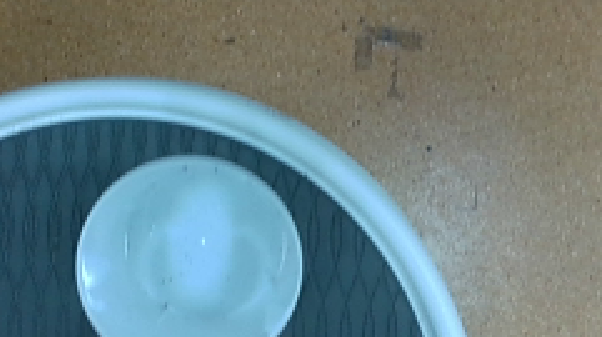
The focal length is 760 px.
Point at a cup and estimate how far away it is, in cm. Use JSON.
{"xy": [191, 248], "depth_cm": 31.5}
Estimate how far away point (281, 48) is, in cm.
50.6
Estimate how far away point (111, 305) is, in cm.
26.7
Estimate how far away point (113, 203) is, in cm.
25.9
